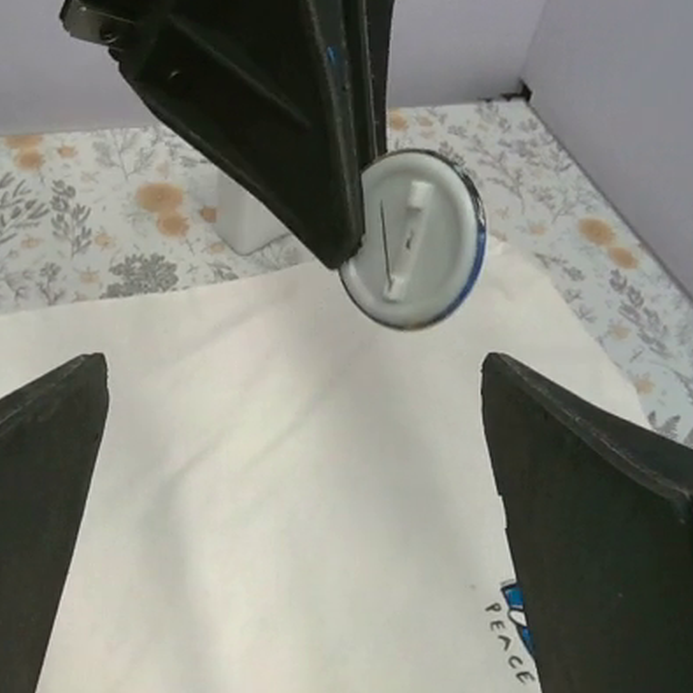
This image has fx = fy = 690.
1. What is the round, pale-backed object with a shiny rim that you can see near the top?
A pin-back button badge
2. With a tolerance of 0.7 in, is the gripper pointed at the brooch seen at x=413, y=264? (yes/no)
no
3. How far ahead of your fingertips is the brooch seen at x=413, y=264, counting only the way the gripper faces? Answer in a sentence.
That'd be 1.2 in.
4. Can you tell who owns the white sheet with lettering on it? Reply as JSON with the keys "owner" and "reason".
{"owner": null, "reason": "I can't tell who owns it from a photo."}
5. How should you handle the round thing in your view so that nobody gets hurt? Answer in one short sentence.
Hold it by its rim and keep the sharp needle pointed away from people and fabric.
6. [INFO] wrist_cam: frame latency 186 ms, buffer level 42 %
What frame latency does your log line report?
186 ms
